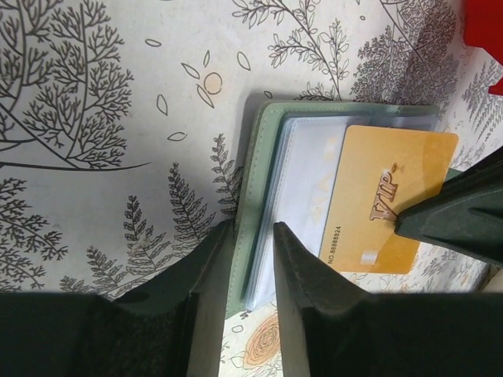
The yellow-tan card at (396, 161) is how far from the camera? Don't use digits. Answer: seventeen centimetres
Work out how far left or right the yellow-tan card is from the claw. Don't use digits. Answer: right by seven centimetres
